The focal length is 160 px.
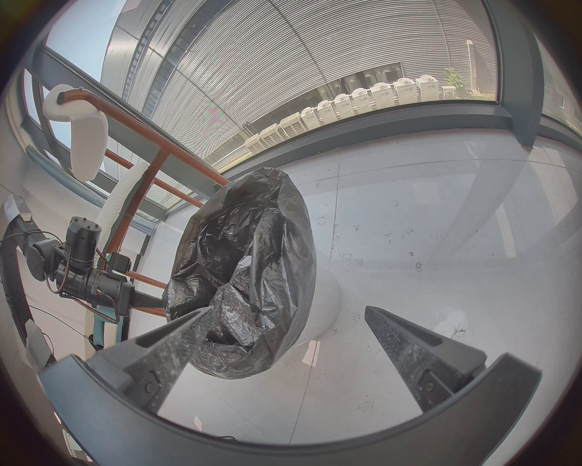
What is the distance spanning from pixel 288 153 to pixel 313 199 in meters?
0.258

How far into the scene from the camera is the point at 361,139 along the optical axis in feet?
1.500

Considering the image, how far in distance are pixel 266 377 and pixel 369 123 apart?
2.664 ft

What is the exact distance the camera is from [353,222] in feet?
1.245

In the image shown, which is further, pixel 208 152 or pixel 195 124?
pixel 208 152

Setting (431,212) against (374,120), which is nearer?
(431,212)

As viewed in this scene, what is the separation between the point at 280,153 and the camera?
2.023ft

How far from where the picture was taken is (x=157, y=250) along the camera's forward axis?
57.61 inches

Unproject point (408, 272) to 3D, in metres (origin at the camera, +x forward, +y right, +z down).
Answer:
(0.265, 0.238, 0.077)

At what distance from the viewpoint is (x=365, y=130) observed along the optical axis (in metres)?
0.422

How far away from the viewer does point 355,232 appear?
36.5cm

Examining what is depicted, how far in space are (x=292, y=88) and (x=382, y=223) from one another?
0.539 meters

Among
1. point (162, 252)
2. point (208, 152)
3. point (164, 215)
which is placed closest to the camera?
point (208, 152)

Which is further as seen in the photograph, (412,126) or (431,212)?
(412,126)

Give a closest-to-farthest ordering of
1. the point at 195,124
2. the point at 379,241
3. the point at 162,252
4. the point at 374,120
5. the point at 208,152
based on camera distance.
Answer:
1. the point at 379,241
2. the point at 374,120
3. the point at 195,124
4. the point at 208,152
5. the point at 162,252

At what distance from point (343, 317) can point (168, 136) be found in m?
1.134

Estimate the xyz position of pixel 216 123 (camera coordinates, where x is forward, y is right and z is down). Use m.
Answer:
(0.610, -0.348, -0.520)

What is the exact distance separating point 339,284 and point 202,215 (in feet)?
1.003

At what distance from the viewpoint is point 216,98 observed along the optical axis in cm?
48.8

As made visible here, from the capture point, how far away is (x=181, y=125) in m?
0.614

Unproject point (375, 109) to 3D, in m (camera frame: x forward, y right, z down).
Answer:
(0.410, 0.293, -0.428)

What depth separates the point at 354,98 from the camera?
0.408 metres

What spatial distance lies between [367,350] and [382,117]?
0.640 metres
